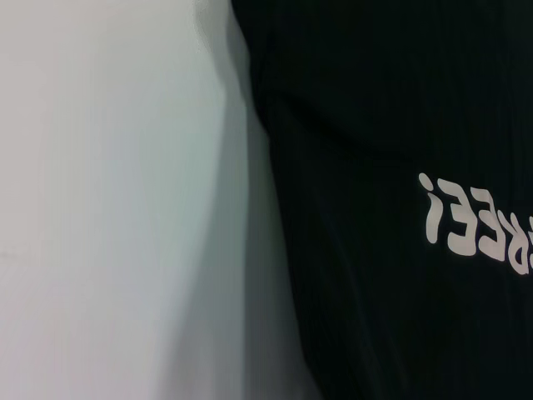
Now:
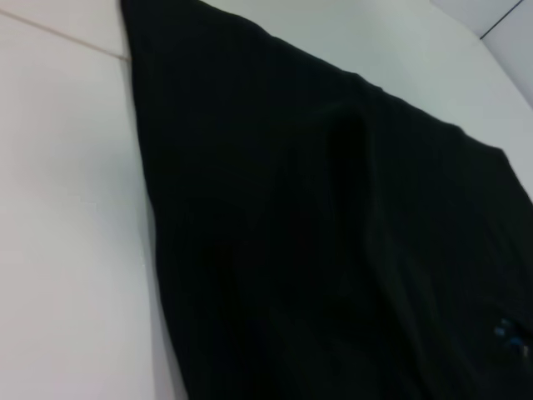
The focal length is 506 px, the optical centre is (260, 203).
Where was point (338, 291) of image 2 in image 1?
[364, 96]
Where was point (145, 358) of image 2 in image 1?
[197, 114]
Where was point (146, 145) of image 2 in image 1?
out of view
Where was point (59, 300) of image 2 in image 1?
[125, 48]
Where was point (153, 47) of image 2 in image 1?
out of view
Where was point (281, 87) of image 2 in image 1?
out of view
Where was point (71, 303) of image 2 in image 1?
[135, 53]
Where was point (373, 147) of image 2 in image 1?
out of view
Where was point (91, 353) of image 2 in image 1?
[153, 99]
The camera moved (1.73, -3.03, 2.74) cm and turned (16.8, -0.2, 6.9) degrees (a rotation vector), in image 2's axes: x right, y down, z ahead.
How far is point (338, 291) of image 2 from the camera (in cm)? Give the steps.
In image 1: (364, 96)
Lens distortion: small
With the camera's turn undone = (364, 96) rotated by (-16.8, 0.2, -6.9) degrees = (359, 234)
Shift in y = 234 - 291 = -57 px
Pixels from centre = 234 - 203 = 31 px
Depth = (focal length * move down - pixels from centre * move ahead) / shift = (506 * (-3.03) - 31 * 2.74) / (-57) = (-1533.18 - 84.94) / (-57) = -1618.12 / (-57) = 28.4 cm
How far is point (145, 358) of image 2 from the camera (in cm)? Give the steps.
In image 1: (197, 114)
Lens distortion: small
With the camera's turn undone = (197, 114) rotated by (-16.8, 0.2, -6.9) degrees = (198, 271)
Shift in y = 271 - 358 = -87 px
Pixels from centre = 271 - 203 = 68 px
Depth = (focal length * move down - pixels from centre * move ahead) / shift = (506 * (-3.03) - 68 * 2.74) / (-87) = (-1533.18 - 186.32) / (-87) = -1719.5 / (-87) = 19.8 cm
